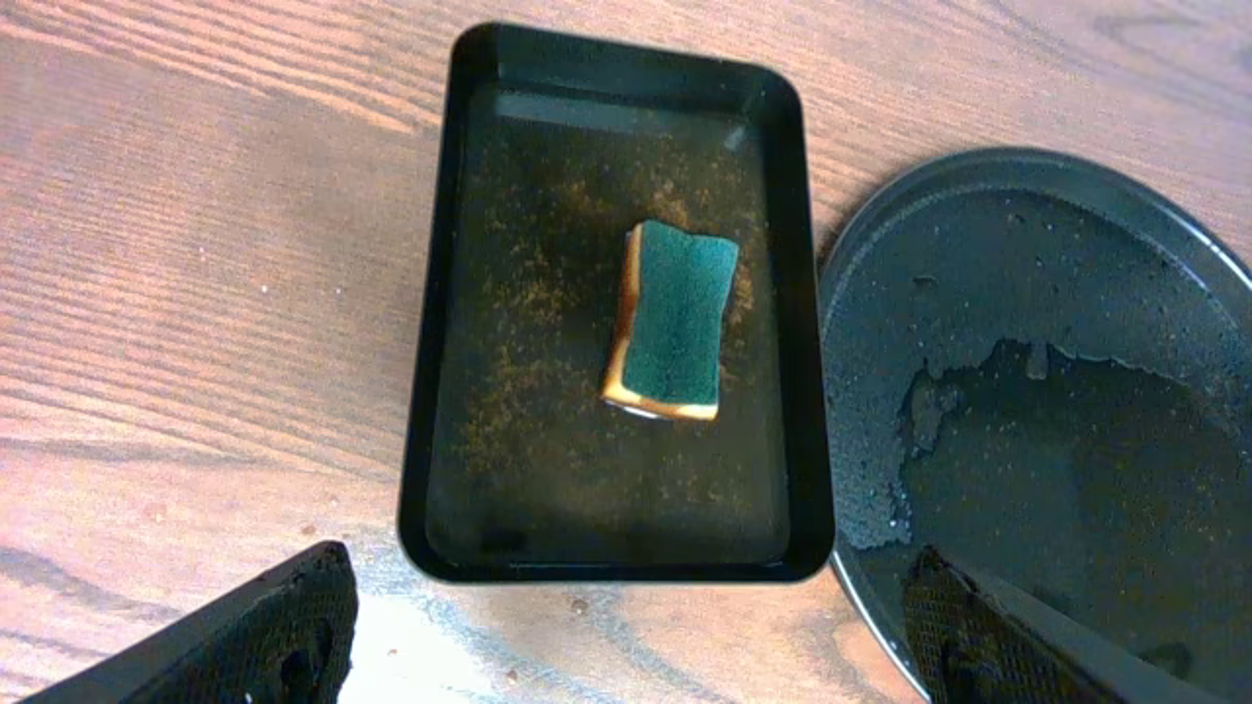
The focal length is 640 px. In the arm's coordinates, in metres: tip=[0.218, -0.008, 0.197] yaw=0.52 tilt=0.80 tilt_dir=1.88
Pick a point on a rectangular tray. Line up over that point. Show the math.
Rectangular tray: pixel (441, 392)
Going straight down, the gripper lands at: (530, 566)
Error right in the picture ≈ -0.046 m
Error up in the picture ≈ 0.076 m
Picture right, in the arm's axes = (cos(yaw), sin(yaw)) = (cos(0.52), sin(0.52)) = (0.868, 0.497)
Picture up, in the arm's axes = (-sin(yaw), cos(yaw)) = (-0.497, 0.868)
Move = error right × picture right + error up × picture up = -0.046 × (0.868, 0.497) + 0.076 × (-0.497, 0.868) = (-0.078, 0.043) m
New position = tip + move = (0.218, -0.008) + (-0.078, 0.043) = (0.140, 0.035) m
Length of the move = √((-0.078)² + 0.043²) = 0.089 m
Lined up before moving (within 0.02 m)? 0.089 ≥ 0.02, so no
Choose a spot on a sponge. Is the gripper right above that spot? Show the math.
Sponge: pixel (673, 319)
Going straight down, the gripper lands at: (530, 566)
Error right in the picture ≈ 0.058 m
Error up in the picture ≈ 0.112 m
Picture right, in the arm's axes = (cos(yaw), sin(yaw)) = (cos(0.52), sin(0.52)) = (0.868, 0.497)
Picture up, in the arm's axes = (-sin(yaw), cos(yaw)) = (-0.497, 0.868)
Move = error right × picture right + error up × picture up = 0.058 × (0.868, 0.497) + 0.112 × (-0.497, 0.868) = (-0.005, 0.126) m
New position = tip + move = (0.218, -0.008) + (-0.005, 0.126) = (0.213, 0.118) m
Length of the move = √((-0.005)² + 0.126²) = 0.126 m
Lined up (within 0.02 m)? 0.126 ≥ 0.02, so no
